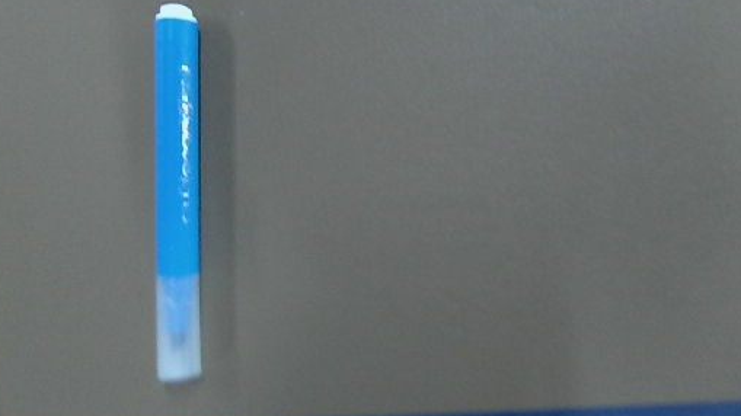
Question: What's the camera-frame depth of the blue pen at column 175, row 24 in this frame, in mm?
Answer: About 236mm.

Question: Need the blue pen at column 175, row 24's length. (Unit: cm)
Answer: About 13.3cm.

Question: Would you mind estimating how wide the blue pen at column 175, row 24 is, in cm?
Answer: About 1.4cm.

